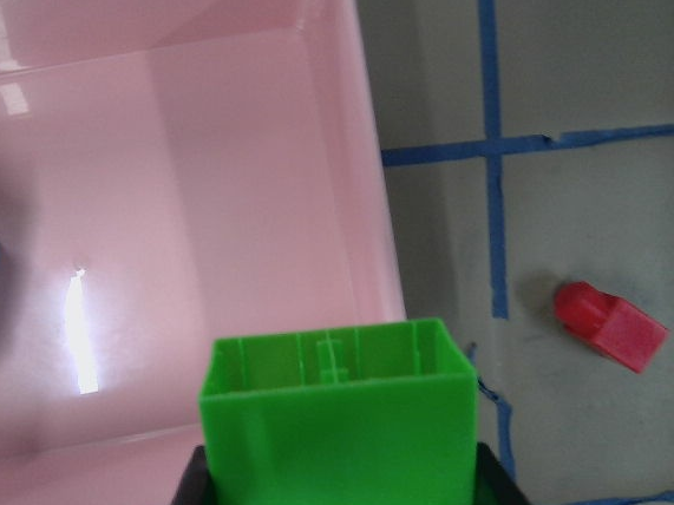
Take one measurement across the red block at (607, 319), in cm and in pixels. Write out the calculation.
Physical size ≈ 3.1 cm
Endpoints: (591, 345), (622, 298)
Apparent size = √((622 - 591)² + (345 - 298)²) = 56 px
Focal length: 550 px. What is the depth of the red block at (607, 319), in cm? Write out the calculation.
Distance from the camera = focal length · physical size / apparent size = 550 · 3.1 / 56 = 30.4 cm
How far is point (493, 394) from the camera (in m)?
0.348
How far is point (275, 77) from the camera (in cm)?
31.2
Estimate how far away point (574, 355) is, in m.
0.348
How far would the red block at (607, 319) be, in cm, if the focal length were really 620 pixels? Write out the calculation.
Distance from the camera = focal length · physical size / apparent size = 620 · 3.1 / 56 = 34.3 cm
